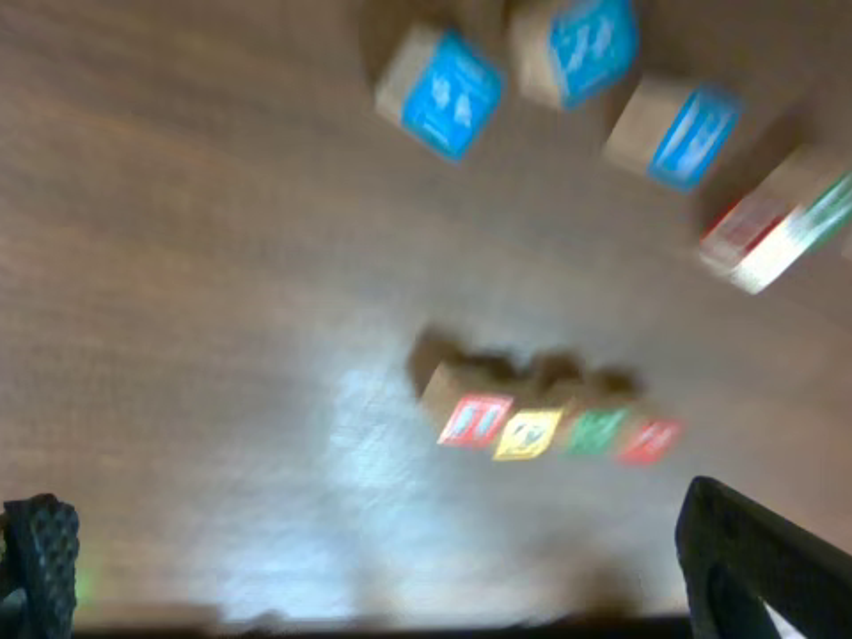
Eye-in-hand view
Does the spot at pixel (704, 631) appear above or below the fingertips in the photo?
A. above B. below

B

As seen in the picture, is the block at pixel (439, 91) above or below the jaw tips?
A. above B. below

A

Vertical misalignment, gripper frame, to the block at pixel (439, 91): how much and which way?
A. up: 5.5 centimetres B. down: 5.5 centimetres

A

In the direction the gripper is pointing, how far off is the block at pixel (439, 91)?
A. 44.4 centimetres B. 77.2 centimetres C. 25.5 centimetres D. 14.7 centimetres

D

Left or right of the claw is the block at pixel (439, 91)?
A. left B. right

B

